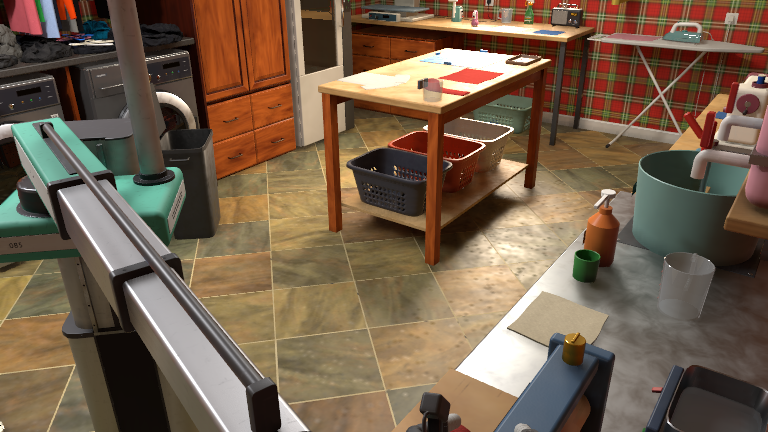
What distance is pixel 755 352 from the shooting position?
120.5 centimetres

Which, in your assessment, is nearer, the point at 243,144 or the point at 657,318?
the point at 657,318

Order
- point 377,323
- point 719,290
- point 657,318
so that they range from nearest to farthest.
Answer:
point 657,318
point 719,290
point 377,323

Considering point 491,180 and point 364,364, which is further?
point 491,180

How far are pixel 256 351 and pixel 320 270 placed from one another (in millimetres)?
727

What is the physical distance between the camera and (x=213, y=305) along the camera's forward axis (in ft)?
9.760

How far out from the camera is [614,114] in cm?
533.4

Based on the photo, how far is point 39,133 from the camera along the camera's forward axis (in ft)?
3.738

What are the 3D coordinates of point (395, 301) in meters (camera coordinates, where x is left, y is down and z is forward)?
(-0.057, 0.427, 2.992)

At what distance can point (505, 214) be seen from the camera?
3890 mm

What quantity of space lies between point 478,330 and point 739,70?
134.66 inches

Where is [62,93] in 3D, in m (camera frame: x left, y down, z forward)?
(1.844, -0.702, 3.437)

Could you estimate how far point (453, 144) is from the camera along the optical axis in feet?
13.046

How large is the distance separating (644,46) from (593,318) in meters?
4.380

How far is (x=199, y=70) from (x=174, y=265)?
11.712 feet

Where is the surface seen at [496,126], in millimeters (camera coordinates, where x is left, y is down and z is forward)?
(-792, -630, 4219)

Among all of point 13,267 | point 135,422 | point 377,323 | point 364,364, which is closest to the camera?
point 135,422

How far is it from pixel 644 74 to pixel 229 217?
3623mm

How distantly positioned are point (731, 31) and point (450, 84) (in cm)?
271.5

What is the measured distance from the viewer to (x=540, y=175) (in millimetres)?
4499

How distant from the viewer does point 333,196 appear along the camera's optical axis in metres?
3.577

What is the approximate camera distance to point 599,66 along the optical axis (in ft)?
17.268
